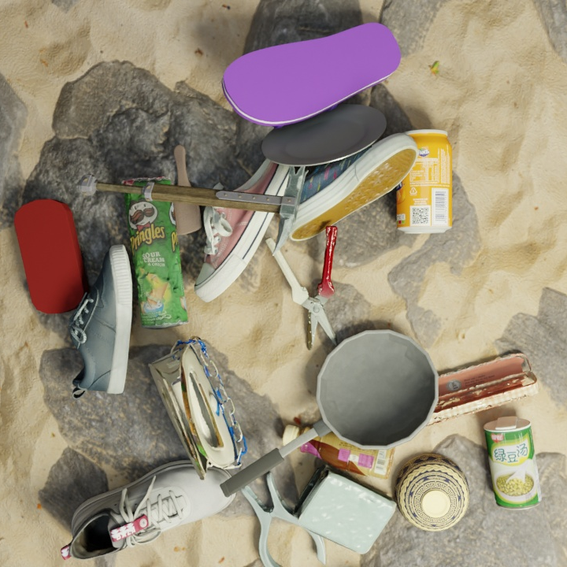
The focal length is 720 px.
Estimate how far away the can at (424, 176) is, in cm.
104.1
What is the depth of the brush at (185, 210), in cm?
109.2
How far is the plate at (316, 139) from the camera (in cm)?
101.6
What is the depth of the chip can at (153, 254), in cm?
107.4
